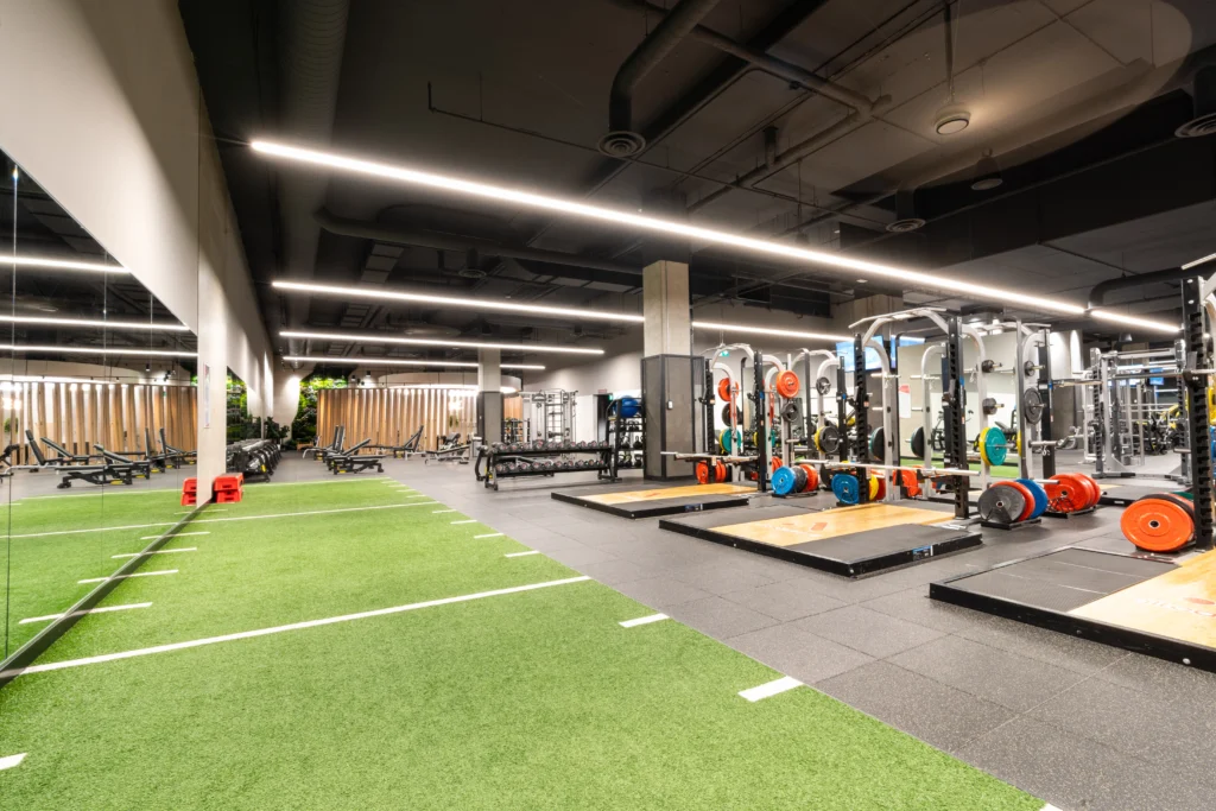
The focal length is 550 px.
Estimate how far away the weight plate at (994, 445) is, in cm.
520.3
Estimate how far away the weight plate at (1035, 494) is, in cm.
530.5
